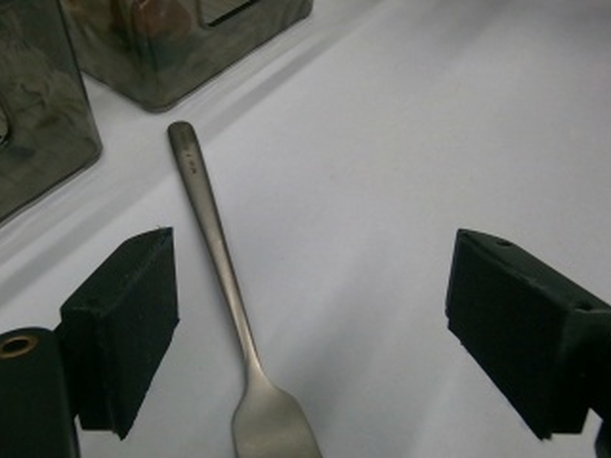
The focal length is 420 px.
* **3D distance between the fork @ (x=220, y=249) and pixel (x=392, y=340):** 7.2 centimeters.
* **Euclidean distance pixel (x=604, y=77) to pixel (x=197, y=104):** 26.2 centimeters.
* **depth to pixel (x=31, y=67):** 13.5 centimeters.
* **pixel (x=392, y=340) depth value:** 15.3 centimeters.
* **pixel (x=604, y=77) rearward offset from the fork @ (x=220, y=249):** 12.3 centimeters.
* **proximity winner pixel (x=197, y=104) vs pixel (x=419, y=79):** Pixel (x=197, y=104).
